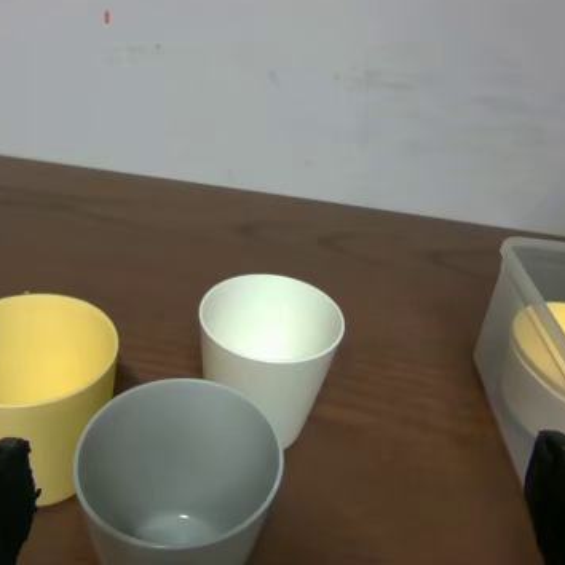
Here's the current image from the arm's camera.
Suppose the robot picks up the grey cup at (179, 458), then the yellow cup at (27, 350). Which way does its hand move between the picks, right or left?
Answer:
Left.
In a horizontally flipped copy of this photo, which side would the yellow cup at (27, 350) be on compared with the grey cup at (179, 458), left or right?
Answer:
Right.
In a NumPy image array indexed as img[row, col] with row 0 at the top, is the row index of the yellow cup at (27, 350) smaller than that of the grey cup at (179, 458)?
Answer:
Yes.
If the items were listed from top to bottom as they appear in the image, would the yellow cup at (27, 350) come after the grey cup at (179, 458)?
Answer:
No.
